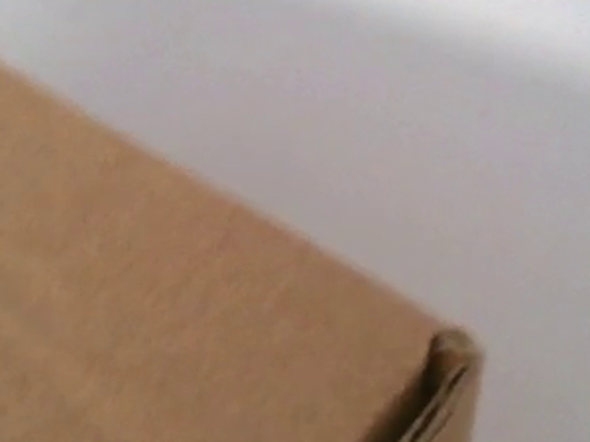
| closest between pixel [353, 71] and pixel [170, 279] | pixel [170, 279] |
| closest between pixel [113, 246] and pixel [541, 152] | pixel [113, 246] |
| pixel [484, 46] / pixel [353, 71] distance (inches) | 1.2 |
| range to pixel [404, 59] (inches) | 7.4 |
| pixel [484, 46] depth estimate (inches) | 7.2 |
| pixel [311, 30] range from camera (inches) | 7.9 |
